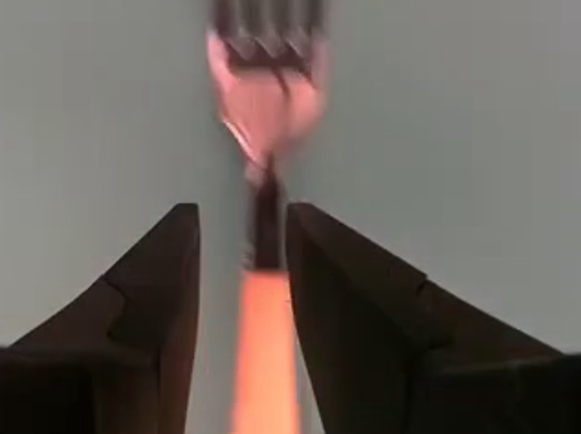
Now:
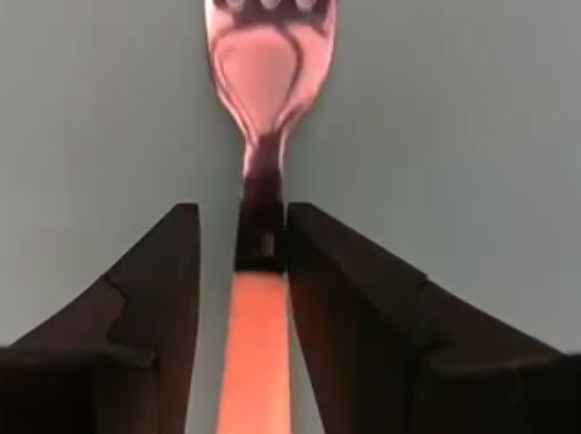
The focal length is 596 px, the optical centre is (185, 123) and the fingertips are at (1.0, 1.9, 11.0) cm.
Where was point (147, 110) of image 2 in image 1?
[156, 123]
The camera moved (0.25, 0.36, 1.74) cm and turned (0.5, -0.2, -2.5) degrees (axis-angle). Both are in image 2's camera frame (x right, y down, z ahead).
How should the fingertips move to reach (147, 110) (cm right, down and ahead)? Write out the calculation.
Match in image 1: (156, 123)
Lens distortion: small
With the camera's turn undone = (156, 123) rotated by (-0.5, 0.2, 2.5) degrees = (158, 127)
Parallax in y = 127 - 110 = 17 px
Pixels from centre = 127 - 123 = 4 px
Depth = (focal length · move down - pixels from centre · move ahead) / parallax = (596 · 0.36 - 4 · 1.74) / 17 = (214.56 - 6.96) / 17 = 207.6 / 17 = 12.2 cm
Right of the camera = (x - centre x) · depth / focal length = (147 - 185) · 12.2 / 596 = -0.8 cm
Down from the camera = (y - centre y) · depth / focal length = (110 - 123) · 12.2 / 596 = -0.3 cm
From the fingertips = (right, down, depth) - fingertips = (-0.8, -0.3, 12.2) - (1.0, 1.9, 11.0) = (-1.8, -2.2, 1.2) cm
Between the fingers? no
